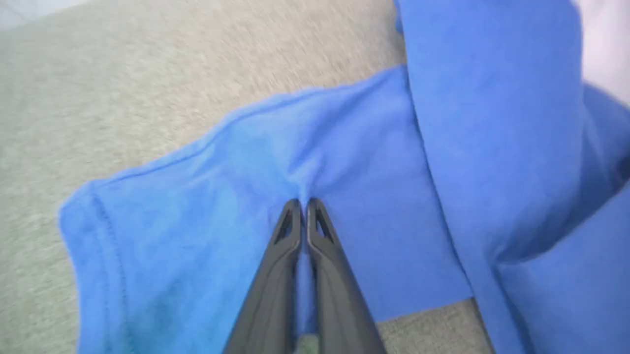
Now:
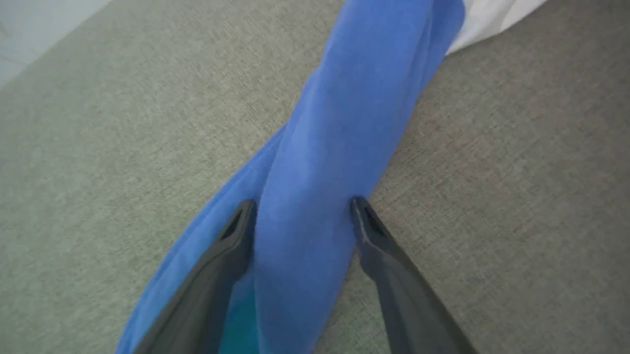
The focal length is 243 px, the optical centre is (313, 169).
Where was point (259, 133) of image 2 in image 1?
hidden
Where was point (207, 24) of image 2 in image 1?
[249, 66]
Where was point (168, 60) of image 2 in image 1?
[197, 92]
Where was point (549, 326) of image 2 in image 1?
out of view
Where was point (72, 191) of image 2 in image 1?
[50, 216]
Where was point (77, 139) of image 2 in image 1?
[68, 152]
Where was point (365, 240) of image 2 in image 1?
on the gripper
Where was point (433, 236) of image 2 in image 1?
out of view
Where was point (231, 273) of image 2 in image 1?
on the gripper
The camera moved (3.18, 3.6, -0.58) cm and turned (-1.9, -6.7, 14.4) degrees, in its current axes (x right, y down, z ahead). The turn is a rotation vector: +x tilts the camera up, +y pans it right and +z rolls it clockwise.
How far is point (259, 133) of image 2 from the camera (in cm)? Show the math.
Same point in image 1: hidden, so can't triangulate
Estimated depth ~ 12.0 cm
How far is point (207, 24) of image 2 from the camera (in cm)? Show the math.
Same point in image 1: (249, 66)
Lens distortion: small
Corrected for the turn = (249, 66) rotated by (1.9, 6.7, -14.4) degrees = (254, 75)
Disparity in y = 75 - 24 = 51 px
Pixels from centre = 75 - 169 = -94 px
Depth = (focal length * move down - pixels from centre * move ahead) / disparity = (243 * 3.6 - (-94) * (-0.58)) / 51 = (874.8 - 54.52) / 51 = 820.28 / 51 = 16.1 cm
